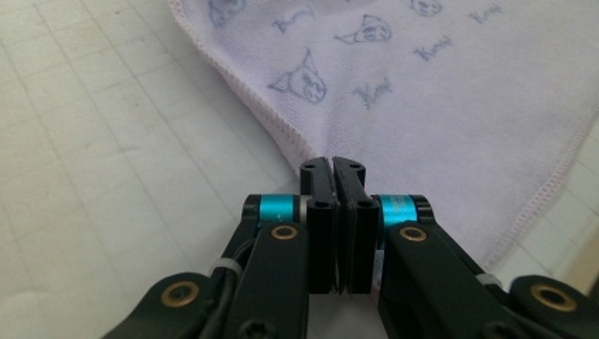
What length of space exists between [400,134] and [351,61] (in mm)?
46

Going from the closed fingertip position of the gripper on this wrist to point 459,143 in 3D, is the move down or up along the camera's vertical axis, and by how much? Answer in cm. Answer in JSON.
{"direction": "up", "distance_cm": 1.8}

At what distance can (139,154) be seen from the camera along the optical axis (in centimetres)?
11.8

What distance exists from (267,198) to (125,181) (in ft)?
0.20

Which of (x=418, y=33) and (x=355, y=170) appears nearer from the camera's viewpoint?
(x=355, y=170)

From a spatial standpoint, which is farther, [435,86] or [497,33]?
[497,33]

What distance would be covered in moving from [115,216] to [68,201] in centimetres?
1.8

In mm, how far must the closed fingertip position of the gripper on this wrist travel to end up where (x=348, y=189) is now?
30

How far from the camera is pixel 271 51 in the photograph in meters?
0.14

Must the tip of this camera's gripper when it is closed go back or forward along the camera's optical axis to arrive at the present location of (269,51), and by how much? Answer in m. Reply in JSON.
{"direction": "forward", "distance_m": 0.027}

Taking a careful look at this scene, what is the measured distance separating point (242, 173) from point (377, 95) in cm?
6.9

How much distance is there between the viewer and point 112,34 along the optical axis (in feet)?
0.49

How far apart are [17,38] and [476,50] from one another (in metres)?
0.23

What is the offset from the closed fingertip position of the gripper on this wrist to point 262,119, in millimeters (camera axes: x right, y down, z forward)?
(-24, -27, 4)

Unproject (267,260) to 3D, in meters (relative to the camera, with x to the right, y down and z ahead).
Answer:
(-0.007, 0.018, 0.062)

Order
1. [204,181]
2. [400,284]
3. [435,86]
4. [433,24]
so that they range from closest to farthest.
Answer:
[400,284] < [204,181] < [435,86] < [433,24]

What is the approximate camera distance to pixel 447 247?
6.6 cm

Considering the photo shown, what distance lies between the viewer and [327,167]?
9.6cm

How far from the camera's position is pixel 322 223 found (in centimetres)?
7.7

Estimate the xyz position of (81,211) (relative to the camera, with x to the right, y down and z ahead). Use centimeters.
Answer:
(-7.6, 1.4, 10.5)

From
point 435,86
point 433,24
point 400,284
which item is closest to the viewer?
point 400,284

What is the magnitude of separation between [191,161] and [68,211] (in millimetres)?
44

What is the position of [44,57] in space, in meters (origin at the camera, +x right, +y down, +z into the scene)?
(-0.115, -0.051, 0.137)

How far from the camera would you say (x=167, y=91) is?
135 millimetres

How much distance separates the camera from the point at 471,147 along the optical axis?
128 mm

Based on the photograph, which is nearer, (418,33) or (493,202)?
(493,202)

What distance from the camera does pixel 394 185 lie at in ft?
0.36
